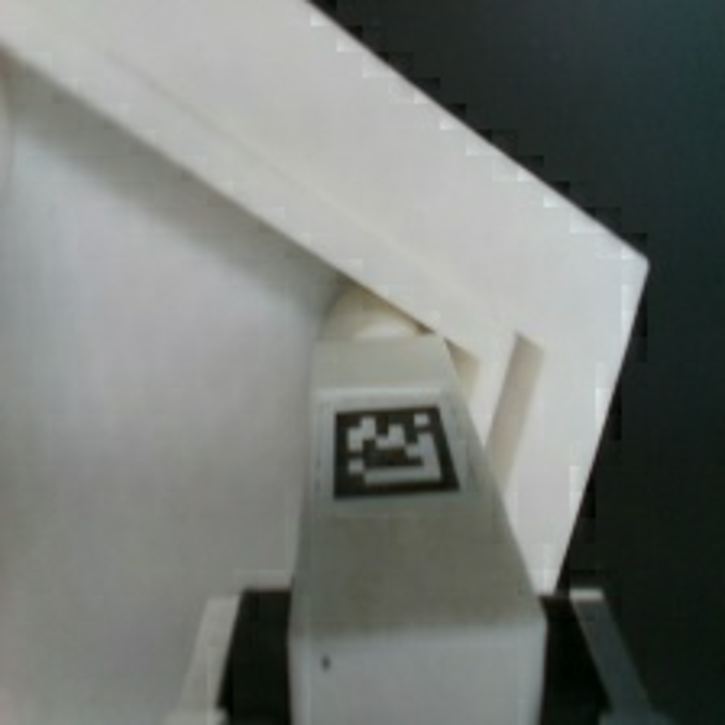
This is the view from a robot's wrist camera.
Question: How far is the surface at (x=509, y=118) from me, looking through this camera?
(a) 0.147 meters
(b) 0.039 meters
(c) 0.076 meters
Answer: (a) 0.147 meters

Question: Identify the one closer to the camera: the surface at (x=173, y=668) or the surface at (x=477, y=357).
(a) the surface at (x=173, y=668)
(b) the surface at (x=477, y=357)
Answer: (b) the surface at (x=477, y=357)

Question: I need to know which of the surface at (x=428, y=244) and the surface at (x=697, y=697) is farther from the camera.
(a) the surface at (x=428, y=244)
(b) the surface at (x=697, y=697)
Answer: (b) the surface at (x=697, y=697)

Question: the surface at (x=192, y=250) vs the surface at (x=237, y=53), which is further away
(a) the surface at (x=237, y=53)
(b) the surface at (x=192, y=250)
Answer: (b) the surface at (x=192, y=250)

